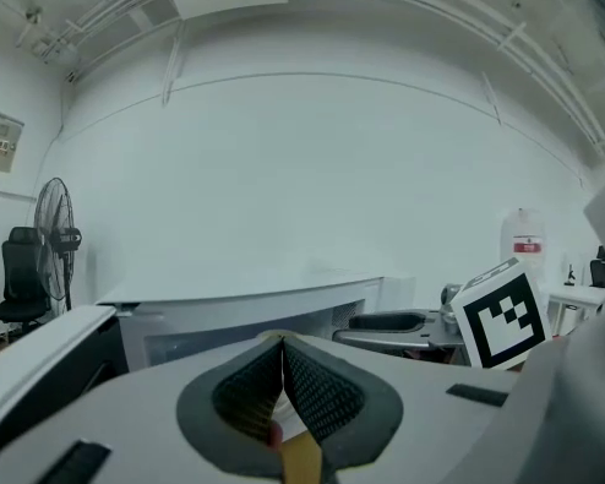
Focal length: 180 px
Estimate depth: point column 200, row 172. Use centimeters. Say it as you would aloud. eighty-nine centimetres
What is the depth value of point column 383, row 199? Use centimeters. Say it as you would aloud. ninety-three centimetres
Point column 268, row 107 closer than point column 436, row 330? no
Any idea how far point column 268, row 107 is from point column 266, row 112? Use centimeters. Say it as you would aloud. four centimetres
